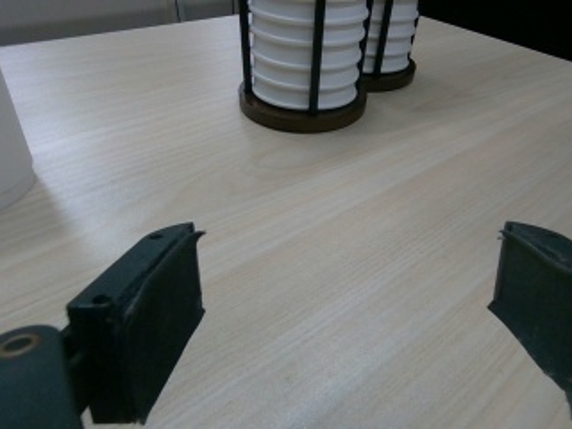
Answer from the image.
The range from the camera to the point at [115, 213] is 225 mm.
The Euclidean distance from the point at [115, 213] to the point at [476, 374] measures 198 mm.
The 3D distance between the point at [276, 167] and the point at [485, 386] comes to 174 mm.
